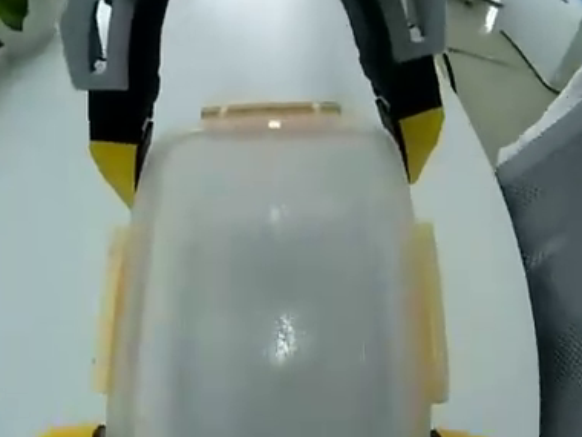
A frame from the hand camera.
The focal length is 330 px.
Is the spot at (472,347) more distant from the camera than 4 inches? (yes/no) -> Yes
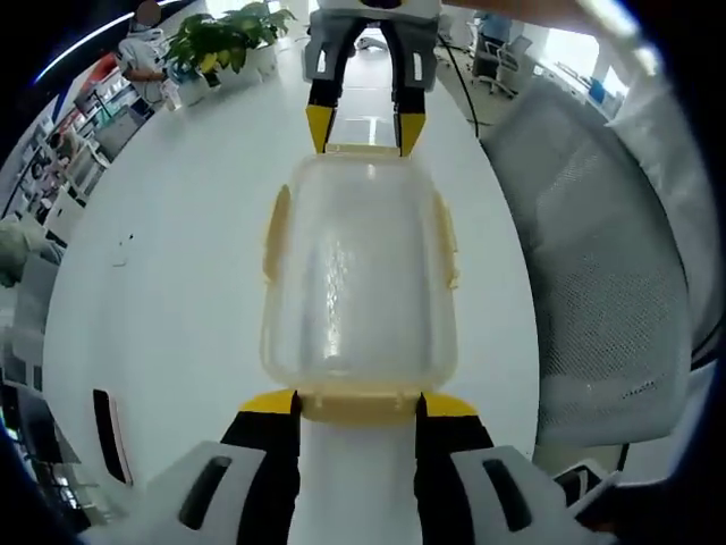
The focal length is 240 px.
Is the white desk @ (170,284) more distant from the camera than 22 inches? (yes/no) -> No
